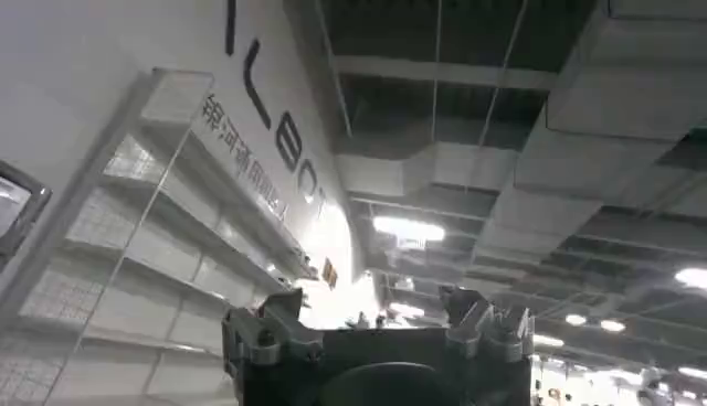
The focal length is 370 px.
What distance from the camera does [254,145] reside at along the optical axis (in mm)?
2918

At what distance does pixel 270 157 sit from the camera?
10.505ft

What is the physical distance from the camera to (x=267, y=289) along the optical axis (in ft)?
11.276
